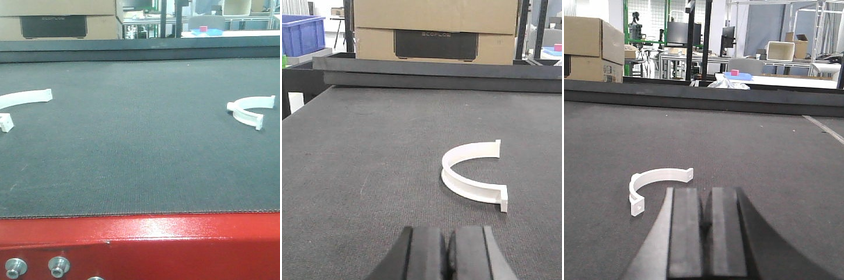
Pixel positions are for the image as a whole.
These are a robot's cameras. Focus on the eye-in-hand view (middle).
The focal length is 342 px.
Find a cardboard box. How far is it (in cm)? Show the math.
Position in the image: (435, 15)
Endpoints: (355, 32), (515, 32)
Span in pixels = 515 - 355 = 160 px
Real span ≈ 47.2 cm
Distance from the camera = focal length × real span / span in pixels = 342 × 47.2 / 160 = 100.9 cm
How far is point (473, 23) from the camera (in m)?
1.003
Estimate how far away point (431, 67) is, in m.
1.019
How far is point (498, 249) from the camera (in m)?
0.097
